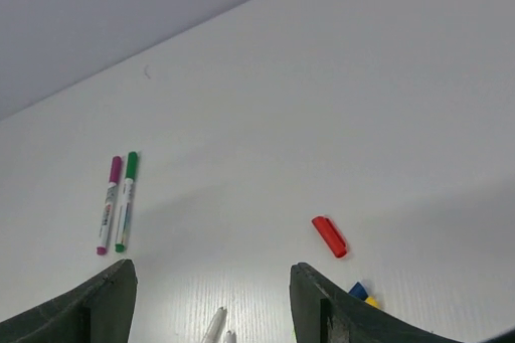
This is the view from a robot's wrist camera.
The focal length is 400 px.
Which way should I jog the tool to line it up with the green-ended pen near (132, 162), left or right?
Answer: Left.
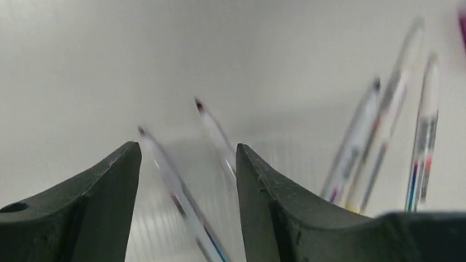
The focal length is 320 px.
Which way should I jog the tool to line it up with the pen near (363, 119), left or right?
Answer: Right.
